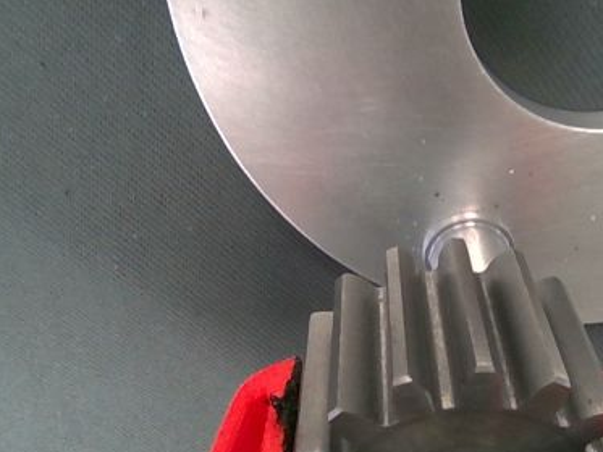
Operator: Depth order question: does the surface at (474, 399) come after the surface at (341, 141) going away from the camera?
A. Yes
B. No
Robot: B.
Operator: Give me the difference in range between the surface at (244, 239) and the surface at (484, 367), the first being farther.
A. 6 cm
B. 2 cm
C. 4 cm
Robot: A.
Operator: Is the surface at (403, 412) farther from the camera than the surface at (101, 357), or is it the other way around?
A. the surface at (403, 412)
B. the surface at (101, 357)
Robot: B.
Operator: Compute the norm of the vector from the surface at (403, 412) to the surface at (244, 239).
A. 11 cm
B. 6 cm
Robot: B.
